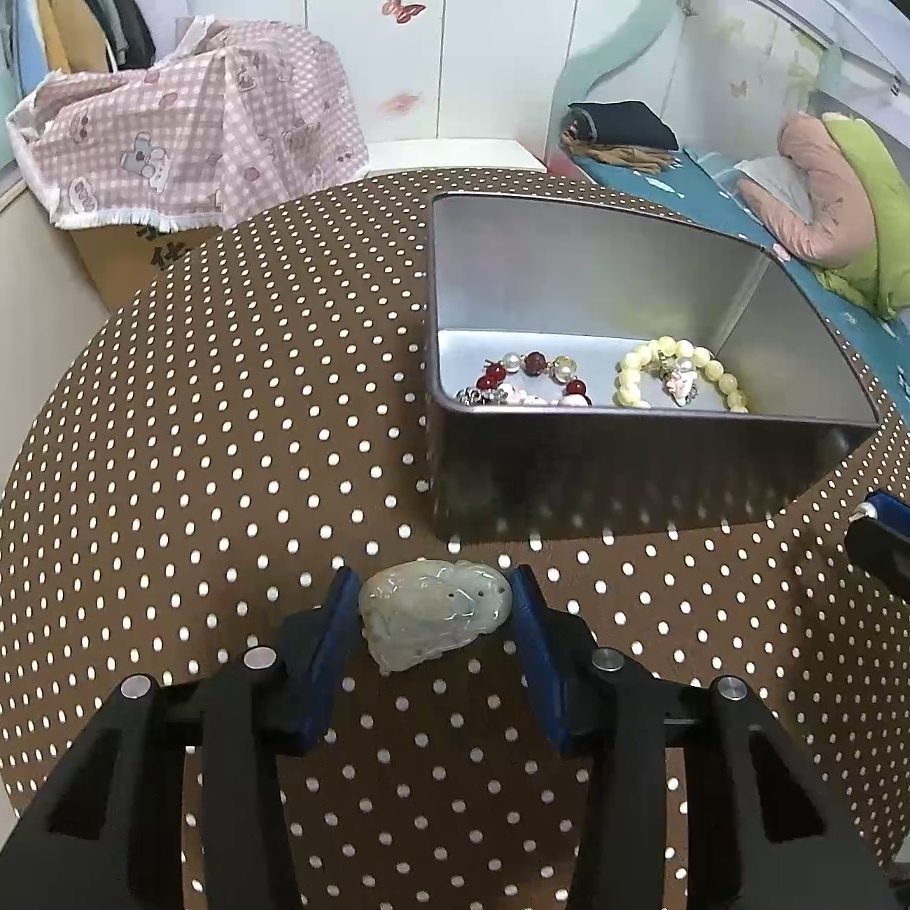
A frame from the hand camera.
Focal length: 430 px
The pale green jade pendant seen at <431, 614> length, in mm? about 42 millimeters
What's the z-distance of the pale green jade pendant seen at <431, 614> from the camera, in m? about 0.112 meters
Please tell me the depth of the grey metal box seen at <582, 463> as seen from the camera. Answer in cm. about 9.4 centimeters
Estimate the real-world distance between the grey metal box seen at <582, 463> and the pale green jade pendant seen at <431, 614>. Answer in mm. about 56 millimeters
